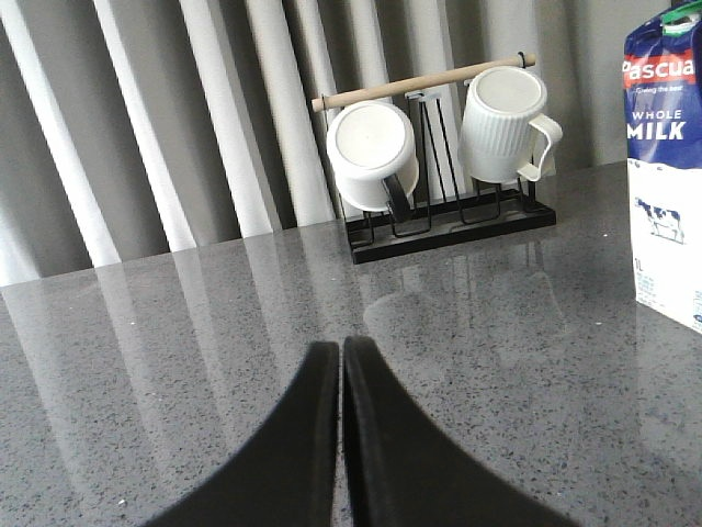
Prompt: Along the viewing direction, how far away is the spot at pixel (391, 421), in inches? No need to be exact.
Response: 3in

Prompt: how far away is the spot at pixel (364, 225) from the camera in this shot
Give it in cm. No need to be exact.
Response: 67cm

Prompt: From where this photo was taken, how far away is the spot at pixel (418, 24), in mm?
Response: 711mm

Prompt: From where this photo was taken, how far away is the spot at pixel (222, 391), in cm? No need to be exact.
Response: 39cm

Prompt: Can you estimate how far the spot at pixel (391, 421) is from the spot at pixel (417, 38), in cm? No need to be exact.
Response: 71cm

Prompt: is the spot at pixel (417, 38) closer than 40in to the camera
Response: Yes

